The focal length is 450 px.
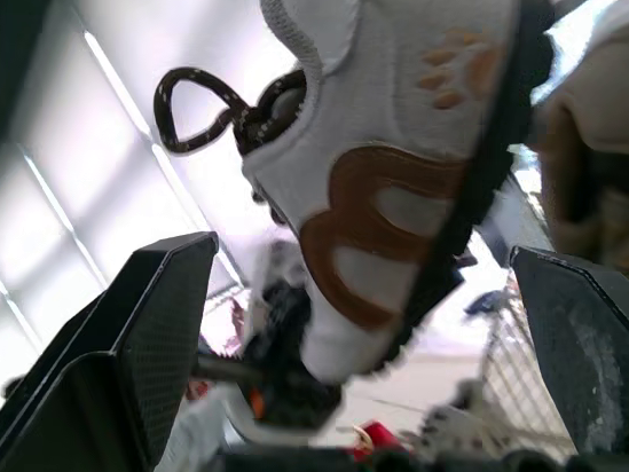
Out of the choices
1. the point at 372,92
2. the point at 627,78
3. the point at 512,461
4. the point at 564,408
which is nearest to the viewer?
the point at 512,461

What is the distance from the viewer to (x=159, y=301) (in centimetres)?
7.3

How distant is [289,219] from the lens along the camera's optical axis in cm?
15.5

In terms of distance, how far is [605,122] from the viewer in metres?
0.19

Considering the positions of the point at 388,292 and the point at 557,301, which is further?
the point at 388,292

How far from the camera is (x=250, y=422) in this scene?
0.724 ft

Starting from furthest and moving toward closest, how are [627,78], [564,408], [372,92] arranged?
[627,78], [372,92], [564,408]

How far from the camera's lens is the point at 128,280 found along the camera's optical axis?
74mm

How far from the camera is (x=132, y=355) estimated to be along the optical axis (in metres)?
0.07

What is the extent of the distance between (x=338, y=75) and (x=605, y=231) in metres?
0.17

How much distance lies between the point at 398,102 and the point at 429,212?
0.116 ft

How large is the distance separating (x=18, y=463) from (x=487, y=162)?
12.7cm

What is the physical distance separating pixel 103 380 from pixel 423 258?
10.8cm

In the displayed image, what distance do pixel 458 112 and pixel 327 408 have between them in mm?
152

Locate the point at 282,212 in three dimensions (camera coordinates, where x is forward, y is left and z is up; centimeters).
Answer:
(15.7, 1.1, 0.8)

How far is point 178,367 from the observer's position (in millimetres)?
82

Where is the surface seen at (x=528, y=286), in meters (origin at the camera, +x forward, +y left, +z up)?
(0.096, -0.047, -0.011)

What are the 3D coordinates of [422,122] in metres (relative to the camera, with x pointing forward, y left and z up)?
(0.125, -0.030, 0.032)

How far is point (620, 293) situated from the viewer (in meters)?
0.07

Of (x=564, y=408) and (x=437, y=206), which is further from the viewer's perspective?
(x=437, y=206)

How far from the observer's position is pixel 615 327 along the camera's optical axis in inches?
2.58

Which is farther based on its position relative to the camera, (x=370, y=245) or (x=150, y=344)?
(x=370, y=245)
